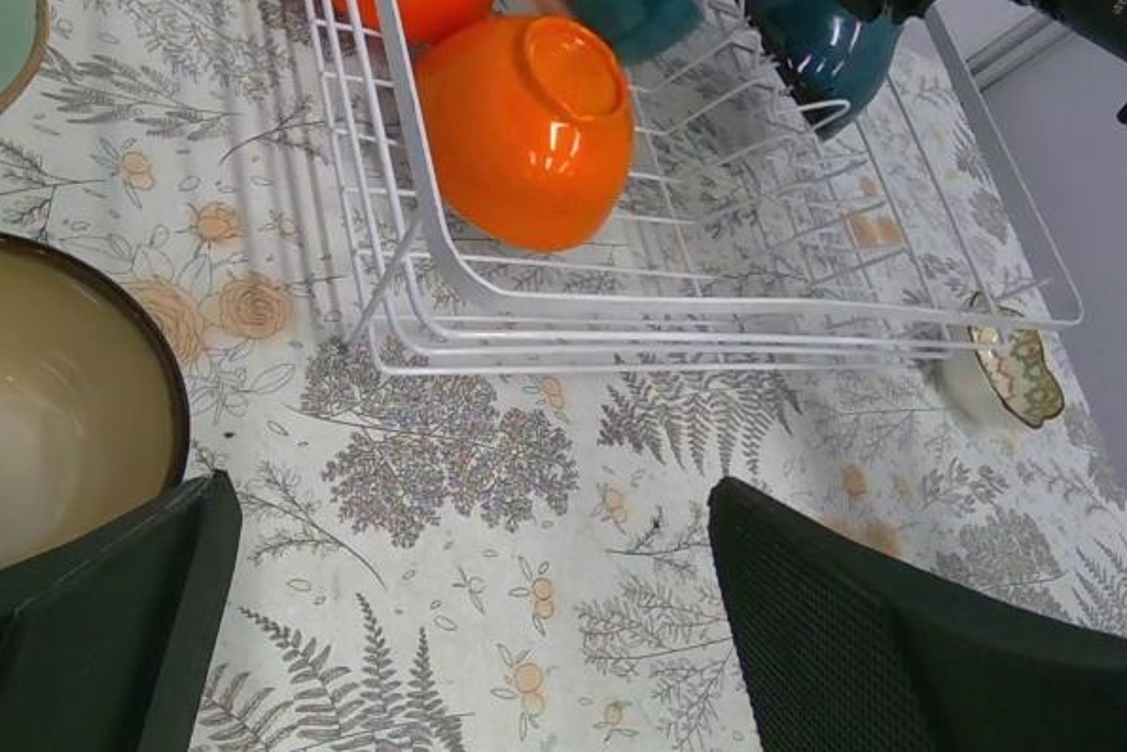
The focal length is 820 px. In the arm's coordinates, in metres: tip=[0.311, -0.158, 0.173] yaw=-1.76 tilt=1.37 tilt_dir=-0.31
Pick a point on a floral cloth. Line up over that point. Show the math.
Floral cloth: pixel (478, 663)
Spot straight below the gripper: (235, 627)
Gap right in the picture ≈ 0.095 m
Gap up in the picture ≈ -0.005 m
Picture right, in the arm's axes = (cos(yaw), sin(yaw)) = (cos(-1.76), sin(-1.76)) = (-0.188, -0.982)
Picture up, in the arm's axes = (-sin(yaw), cos(yaw)) = (0.982, -0.188)
Move = gap right × picture right + gap up × picture up = 0.095 × (-0.188, -0.982) + (-0.005) × (0.982, -0.188) = (-0.023, -0.092) m
Target = tip + move = (0.311, -0.158) + (-0.023, -0.092) = (0.288, -0.250) m
Distance to move = √((-0.023)² + (-0.092)²) = 0.095 m
Lined up before the move (within 0.02 m)? 0.095 ≥ 0.02, so no
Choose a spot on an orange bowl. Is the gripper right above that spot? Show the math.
Orange bowl: pixel (523, 80)
Spot straight below the gripper: (235, 627)
Gap right in the picture ≈ 0.070 m
Gap up in the picture ≈ 0.216 m
Picture right, in the arm's axes = (cos(yaw), sin(yaw)) = (cos(-1.76), sin(-1.76)) = (-0.188, -0.982)
Picture up, in the arm's axes = (-sin(yaw), cos(yaw)) = (0.982, -0.188)
Move = gap right × picture right + gap up × picture up = 0.070 × (-0.188, -0.982) + 0.216 × (0.982, -0.188) = (0.199, -0.109) m
Target = tip + move = (0.311, -0.158) + (0.199, -0.109) = (0.510, -0.267) m
Distance to move = √(0.199² + (-0.109)²) = 0.227 m
Lined up (within 0.02 m)? 0.227 ≥ 0.02, so no
